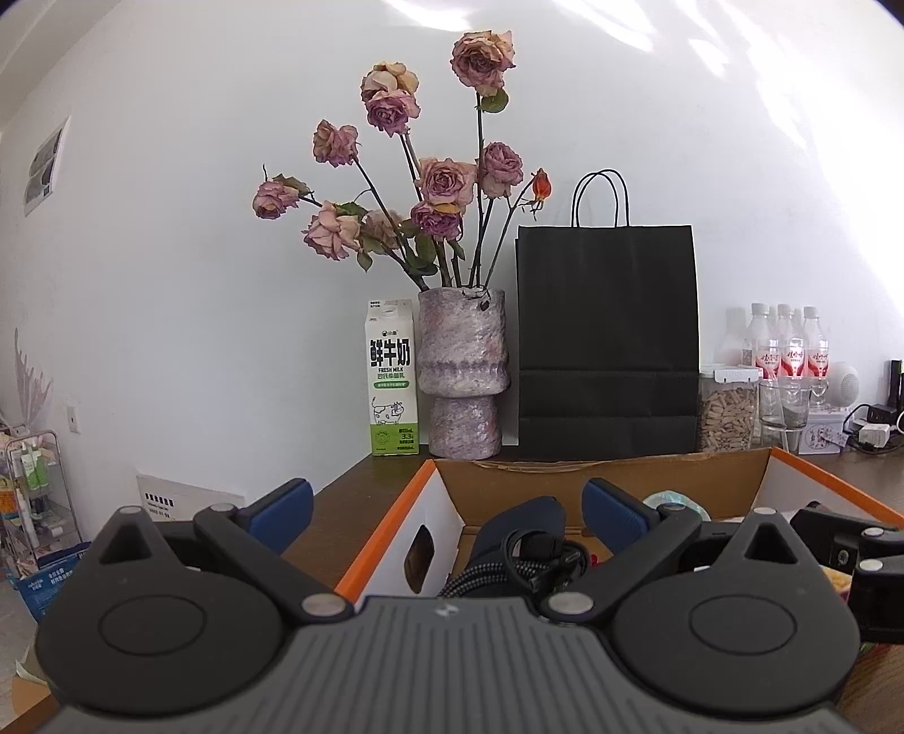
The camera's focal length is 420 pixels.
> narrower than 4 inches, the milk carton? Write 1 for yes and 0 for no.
1
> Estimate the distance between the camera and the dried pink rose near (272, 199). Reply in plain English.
20.4 inches, roughly.
